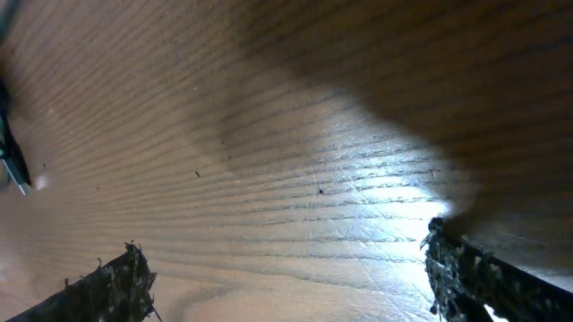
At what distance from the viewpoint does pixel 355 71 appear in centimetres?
8.0

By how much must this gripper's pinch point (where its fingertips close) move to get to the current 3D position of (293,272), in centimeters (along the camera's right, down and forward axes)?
(0.4, 1.5, 3.2)

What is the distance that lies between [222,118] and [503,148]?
3.42 inches

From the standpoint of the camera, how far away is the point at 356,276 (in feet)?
0.37

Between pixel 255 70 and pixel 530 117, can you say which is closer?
pixel 530 117

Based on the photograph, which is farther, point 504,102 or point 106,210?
point 106,210

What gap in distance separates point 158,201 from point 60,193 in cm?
10.9

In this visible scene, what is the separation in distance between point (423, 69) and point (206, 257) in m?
0.13

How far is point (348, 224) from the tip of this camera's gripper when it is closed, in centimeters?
2.7

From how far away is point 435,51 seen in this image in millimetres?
70

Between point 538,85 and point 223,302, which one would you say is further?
point 223,302

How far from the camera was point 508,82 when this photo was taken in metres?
0.07

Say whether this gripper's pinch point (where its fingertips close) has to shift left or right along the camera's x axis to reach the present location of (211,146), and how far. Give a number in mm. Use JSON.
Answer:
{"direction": "left", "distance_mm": 29}

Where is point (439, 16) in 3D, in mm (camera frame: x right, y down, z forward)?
(36, -33, 67)

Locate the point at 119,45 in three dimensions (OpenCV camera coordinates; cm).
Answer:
(-6.6, -4.6, 11.6)

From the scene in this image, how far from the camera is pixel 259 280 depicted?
0.14 meters

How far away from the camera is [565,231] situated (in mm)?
73

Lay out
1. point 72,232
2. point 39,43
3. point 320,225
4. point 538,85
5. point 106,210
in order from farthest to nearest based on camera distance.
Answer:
point 72,232
point 106,210
point 39,43
point 320,225
point 538,85

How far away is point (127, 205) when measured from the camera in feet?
0.55

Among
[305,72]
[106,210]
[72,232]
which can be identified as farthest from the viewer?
[72,232]

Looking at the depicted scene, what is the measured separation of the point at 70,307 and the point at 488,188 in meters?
0.10

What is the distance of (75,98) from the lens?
0.480 ft

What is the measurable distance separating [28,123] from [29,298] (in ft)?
1.20

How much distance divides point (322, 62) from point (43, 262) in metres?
0.36

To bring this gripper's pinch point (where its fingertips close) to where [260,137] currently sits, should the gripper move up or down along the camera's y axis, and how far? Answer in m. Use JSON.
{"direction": "up", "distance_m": 0.043}

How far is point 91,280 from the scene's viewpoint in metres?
0.07

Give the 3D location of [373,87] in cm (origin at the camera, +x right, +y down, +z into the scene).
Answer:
(2.5, -2.0, 8.0)
